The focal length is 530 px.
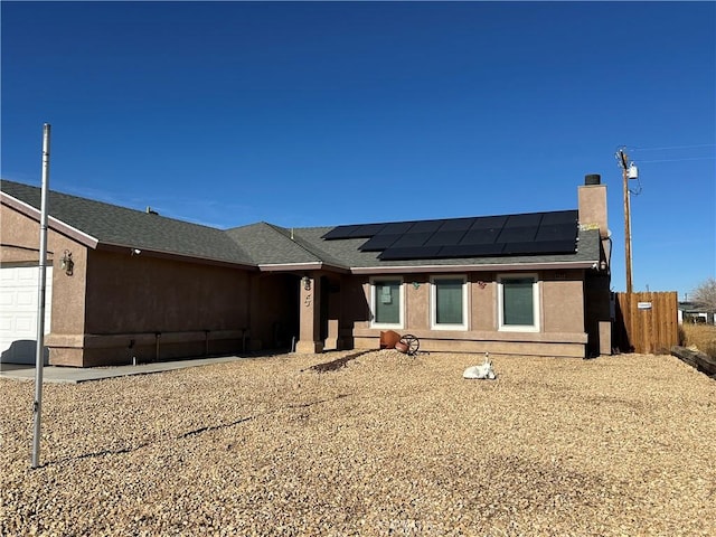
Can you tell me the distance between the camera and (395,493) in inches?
173

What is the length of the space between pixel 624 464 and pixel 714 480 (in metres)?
0.73

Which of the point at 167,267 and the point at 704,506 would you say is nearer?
the point at 704,506

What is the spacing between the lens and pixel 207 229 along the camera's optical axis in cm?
1864

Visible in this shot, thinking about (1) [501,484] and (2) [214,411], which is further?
(2) [214,411]

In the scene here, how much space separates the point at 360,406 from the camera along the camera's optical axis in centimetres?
790

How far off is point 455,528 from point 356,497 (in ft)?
3.00

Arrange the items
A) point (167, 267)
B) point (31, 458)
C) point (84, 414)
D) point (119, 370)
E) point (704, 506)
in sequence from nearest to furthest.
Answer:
point (704, 506)
point (31, 458)
point (84, 414)
point (119, 370)
point (167, 267)

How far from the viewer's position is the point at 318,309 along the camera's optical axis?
51.4 feet

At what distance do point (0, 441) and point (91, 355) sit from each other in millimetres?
6227

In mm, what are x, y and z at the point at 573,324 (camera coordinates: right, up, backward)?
(5853, -1536, -14367)

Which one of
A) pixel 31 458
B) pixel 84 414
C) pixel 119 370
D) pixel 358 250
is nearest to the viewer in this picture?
pixel 31 458

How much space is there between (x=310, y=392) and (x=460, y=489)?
16.1 feet

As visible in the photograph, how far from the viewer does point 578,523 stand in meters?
3.88

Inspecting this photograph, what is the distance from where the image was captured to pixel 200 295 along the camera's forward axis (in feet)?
48.4

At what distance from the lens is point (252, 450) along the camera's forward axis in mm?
5590

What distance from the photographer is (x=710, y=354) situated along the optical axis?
14.2 metres

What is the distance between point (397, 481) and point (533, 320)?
11217mm

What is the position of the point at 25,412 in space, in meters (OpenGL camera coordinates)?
(-4.60, -1.99, -7.30)

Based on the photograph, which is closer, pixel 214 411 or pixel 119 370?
pixel 214 411

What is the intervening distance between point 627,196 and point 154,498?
824 inches

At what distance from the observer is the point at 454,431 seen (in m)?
6.45

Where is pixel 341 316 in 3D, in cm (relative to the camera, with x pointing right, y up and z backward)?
(-53, -155, -1719)
